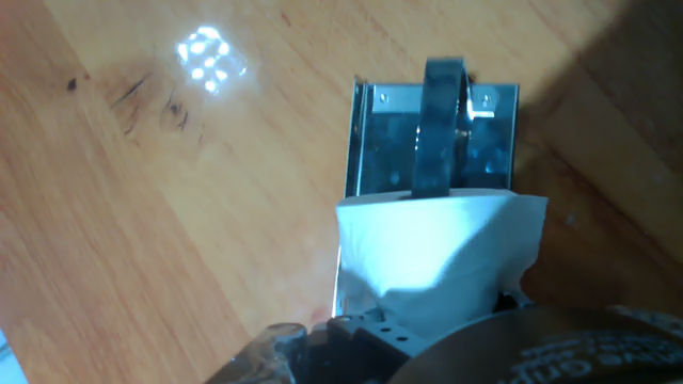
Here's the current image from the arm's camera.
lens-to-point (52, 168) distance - 371mm.
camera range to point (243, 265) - 333mm.
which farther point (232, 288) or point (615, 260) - Point (232, 288).
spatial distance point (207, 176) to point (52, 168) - 128mm.
